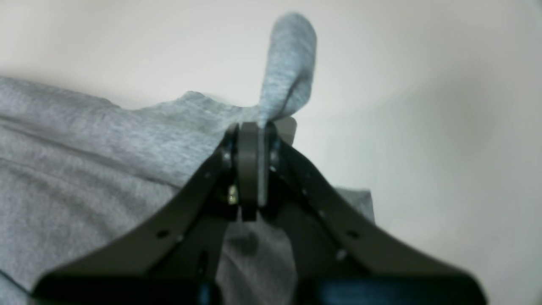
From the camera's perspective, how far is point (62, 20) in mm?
237

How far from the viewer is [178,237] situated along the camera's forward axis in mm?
57

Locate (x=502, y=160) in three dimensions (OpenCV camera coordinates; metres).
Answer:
(0.197, 0.007, 0.194)

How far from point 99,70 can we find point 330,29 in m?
0.23

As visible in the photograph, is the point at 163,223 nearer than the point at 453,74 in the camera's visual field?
Yes

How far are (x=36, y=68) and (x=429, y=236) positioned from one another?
397 mm

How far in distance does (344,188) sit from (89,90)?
0.837 ft

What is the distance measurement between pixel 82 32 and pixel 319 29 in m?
0.24

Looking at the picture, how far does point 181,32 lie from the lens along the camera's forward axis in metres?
0.23

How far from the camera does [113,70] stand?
0.22 m

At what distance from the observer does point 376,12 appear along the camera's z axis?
0.721 ft

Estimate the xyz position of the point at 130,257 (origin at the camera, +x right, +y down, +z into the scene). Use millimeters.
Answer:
(-30, 23, 50)

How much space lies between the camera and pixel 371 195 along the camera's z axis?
194 mm

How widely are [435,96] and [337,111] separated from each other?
0.09 metres

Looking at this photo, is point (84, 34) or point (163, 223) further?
point (84, 34)

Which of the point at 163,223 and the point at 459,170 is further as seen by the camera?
the point at 459,170

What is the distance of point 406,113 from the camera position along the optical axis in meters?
0.20

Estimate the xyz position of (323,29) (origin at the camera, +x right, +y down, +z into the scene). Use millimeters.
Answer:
(50, -117, 220)

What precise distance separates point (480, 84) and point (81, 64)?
0.38 m

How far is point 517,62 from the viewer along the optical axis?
207 mm

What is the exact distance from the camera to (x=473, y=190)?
19.2 centimetres
